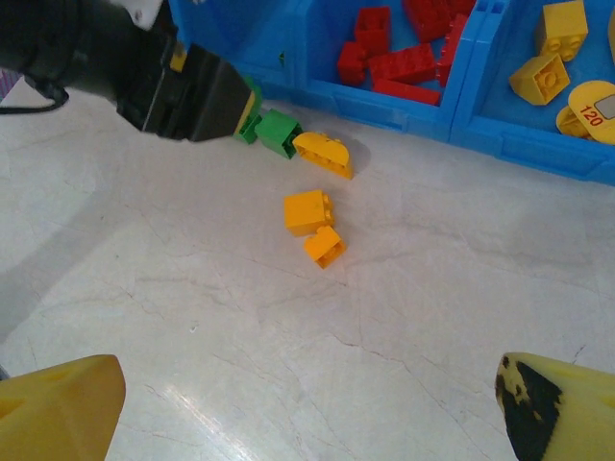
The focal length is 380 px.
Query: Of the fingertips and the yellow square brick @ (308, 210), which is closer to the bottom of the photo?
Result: The fingertips are nearer the bottom of the photo than the yellow square brick @ (308, 210).
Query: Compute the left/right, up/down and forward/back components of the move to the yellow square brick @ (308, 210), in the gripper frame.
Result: The hand-frame displacement from the fingertips to the yellow square brick @ (308, 210) is 0.1 inches to the right, 2.6 inches down and 10.1 inches forward.
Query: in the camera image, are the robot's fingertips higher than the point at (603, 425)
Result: Yes.
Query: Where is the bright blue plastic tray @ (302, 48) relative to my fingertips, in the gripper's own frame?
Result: It's 0.1 inches to the left, 2.8 inches up and 12.3 inches forward.
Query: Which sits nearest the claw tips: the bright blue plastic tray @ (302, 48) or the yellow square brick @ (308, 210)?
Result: Closest is the yellow square brick.
